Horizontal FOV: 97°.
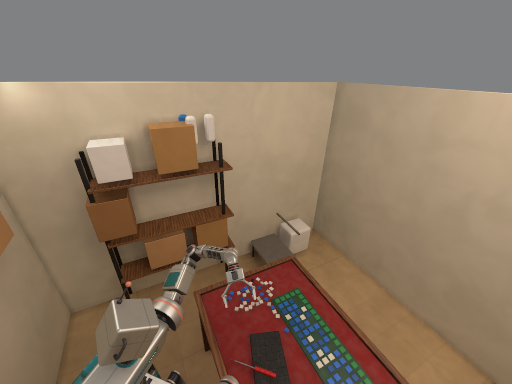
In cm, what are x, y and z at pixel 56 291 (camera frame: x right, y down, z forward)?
(-193.4, 96.4, 221.0)

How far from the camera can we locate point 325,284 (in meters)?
2.801

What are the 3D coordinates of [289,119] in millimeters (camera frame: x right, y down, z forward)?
(383, -828, 2606)

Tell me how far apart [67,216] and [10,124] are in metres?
0.798

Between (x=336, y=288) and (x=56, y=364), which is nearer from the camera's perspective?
(x=56, y=364)

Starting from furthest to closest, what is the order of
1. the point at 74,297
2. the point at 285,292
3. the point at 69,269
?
1. the point at 74,297
2. the point at 69,269
3. the point at 285,292

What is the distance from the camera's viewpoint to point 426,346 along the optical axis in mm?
2188

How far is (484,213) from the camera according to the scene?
1.781m

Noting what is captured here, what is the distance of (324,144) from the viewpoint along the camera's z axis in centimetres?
302.1

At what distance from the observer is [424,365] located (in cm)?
204.5

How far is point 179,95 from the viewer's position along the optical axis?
1.986m

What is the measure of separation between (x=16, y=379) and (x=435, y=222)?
133.31 inches

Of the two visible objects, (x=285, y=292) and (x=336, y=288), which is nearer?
(x=285, y=292)

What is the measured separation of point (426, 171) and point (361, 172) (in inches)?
27.70

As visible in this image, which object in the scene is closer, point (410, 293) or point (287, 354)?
point (287, 354)

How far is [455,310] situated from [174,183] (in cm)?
292.2

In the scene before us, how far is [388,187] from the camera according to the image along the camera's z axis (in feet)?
8.050

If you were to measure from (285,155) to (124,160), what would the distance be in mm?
1732

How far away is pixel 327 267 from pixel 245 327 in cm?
179.9

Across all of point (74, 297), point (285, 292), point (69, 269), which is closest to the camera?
point (285, 292)

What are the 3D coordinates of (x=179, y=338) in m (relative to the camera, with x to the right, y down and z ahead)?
(-0.740, 1.417, 2.205)

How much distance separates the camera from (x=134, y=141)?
1.980 m

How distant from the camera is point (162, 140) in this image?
187.4 cm
